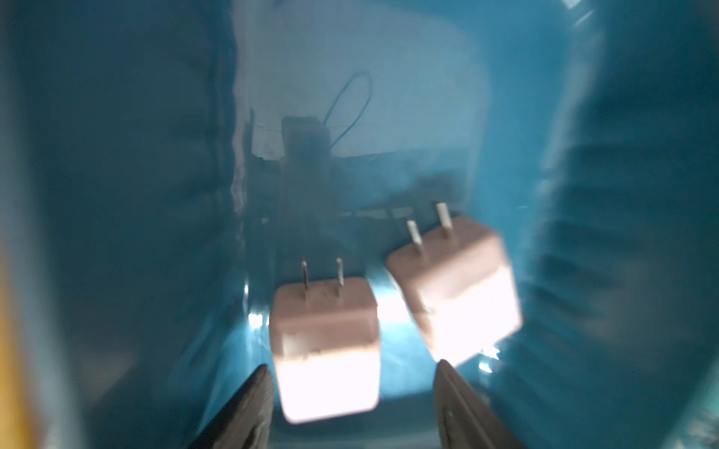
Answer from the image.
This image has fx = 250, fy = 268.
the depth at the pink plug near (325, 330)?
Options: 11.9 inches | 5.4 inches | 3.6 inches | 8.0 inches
3.6 inches

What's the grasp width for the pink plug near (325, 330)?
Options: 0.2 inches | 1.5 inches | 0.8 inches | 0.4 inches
1.5 inches

